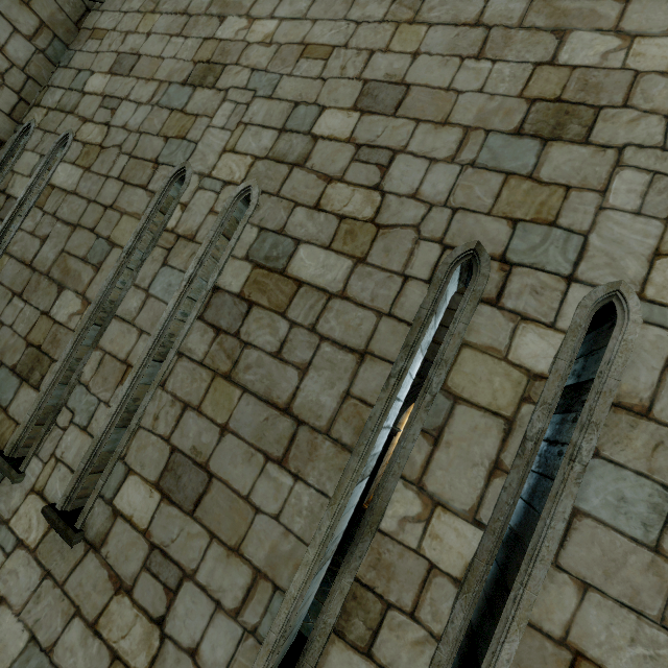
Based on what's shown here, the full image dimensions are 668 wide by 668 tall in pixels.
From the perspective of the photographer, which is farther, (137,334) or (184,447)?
(137,334)

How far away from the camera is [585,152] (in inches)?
99.2

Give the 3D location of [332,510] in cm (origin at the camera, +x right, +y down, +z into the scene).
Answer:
(-1, 126, 238)

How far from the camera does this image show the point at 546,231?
2.46m

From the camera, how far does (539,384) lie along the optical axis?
2.23 meters

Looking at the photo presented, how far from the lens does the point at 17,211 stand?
4.47 meters

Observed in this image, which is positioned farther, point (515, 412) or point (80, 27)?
point (80, 27)

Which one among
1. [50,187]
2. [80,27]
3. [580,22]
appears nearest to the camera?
[580,22]

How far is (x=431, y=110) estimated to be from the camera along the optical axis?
3002 millimetres

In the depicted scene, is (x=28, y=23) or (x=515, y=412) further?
(x=28, y=23)

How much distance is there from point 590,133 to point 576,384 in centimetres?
192

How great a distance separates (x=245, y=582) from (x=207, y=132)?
4.39 metres

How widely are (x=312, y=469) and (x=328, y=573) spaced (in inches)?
159

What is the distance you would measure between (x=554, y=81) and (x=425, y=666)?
432cm

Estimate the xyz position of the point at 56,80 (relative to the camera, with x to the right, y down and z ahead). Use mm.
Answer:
(-4165, -3804, 5020)

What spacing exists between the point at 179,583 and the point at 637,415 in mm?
3409

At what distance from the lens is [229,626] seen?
7.86 ft

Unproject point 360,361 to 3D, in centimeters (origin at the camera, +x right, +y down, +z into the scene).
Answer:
(21, 22, 262)

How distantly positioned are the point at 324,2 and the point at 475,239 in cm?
345

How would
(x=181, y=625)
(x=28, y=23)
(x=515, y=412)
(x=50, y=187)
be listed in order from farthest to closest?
1. (x=28, y=23)
2. (x=50, y=187)
3. (x=181, y=625)
4. (x=515, y=412)

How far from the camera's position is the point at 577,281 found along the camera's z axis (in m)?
2.33

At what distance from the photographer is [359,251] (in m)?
2.85

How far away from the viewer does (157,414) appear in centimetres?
302
